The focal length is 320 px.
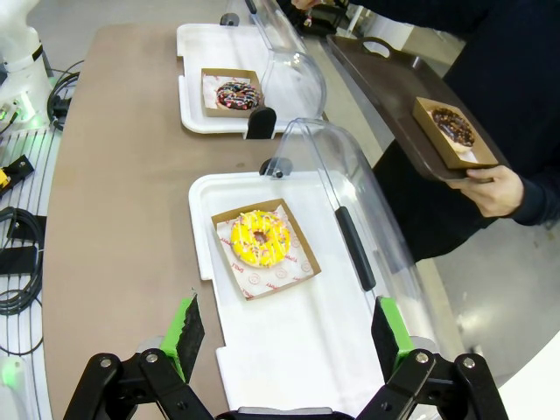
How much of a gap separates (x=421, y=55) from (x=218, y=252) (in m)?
4.189

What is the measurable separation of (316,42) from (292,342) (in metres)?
3.018

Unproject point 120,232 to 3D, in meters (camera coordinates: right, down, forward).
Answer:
(-0.252, 0.023, 0.456)

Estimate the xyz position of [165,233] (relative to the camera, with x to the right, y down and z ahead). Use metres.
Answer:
(-0.180, 0.025, 0.477)

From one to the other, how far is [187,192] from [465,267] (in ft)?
6.597

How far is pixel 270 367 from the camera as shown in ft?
1.346

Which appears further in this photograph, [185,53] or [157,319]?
[185,53]

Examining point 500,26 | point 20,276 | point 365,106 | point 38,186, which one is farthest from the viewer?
point 365,106

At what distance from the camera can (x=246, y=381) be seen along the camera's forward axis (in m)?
0.390

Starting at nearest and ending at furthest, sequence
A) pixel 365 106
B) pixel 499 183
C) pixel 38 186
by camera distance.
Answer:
1. pixel 499 183
2. pixel 38 186
3. pixel 365 106

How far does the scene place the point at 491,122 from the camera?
1.527 feet

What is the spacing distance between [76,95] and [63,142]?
0.145 meters

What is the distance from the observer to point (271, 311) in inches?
17.86

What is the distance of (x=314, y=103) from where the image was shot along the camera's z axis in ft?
2.149

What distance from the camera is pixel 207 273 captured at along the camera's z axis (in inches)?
17.21

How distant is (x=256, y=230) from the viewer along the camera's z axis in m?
0.487

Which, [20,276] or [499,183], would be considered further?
[20,276]

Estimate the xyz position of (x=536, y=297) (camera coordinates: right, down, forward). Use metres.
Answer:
(2.160, 0.670, 1.980)

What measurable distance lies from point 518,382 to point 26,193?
1.235 m

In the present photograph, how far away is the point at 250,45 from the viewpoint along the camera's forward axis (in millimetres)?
799

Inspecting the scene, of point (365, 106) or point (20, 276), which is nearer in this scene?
point (20, 276)

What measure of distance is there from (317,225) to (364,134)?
6.152 feet

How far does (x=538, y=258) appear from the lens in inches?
87.70
